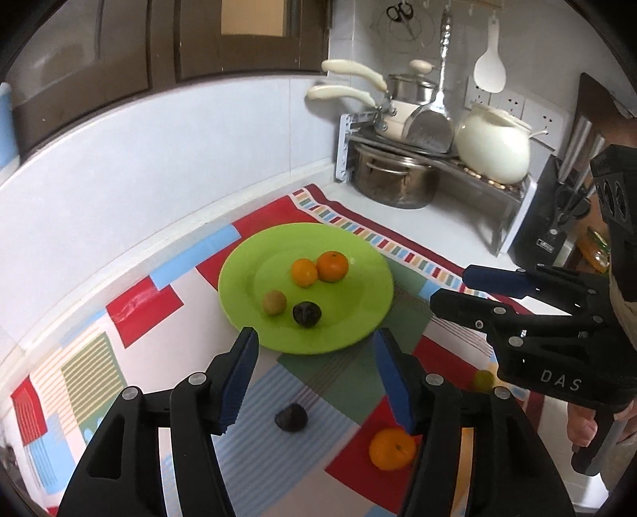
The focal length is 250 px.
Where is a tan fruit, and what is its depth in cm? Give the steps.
Position in the image: (274, 302)
Endpoints: (274, 289), (274, 315)
Size in pixels = 315 − 289 = 26 px
Actual size ≈ 3.0 cm
Depth = focal length × actual size ÷ size in pixels = 250 × 3.0 ÷ 26 = 28.8 cm
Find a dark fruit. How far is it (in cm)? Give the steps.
Position in the image: (306, 313)
Endpoints: (297, 304), (317, 324)
Size in pixels = √((317 − 297)² + (324 − 304)²) = 28 px
Actual size ≈ 3.0 cm
Depth = focal length × actual size ÷ size in pixels = 250 × 3.0 ÷ 28 = 26.8 cm
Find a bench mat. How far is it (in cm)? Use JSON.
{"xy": [339, 381], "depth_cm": 22.7}
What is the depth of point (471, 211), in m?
0.508
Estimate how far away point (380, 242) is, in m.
0.392
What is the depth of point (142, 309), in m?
0.267
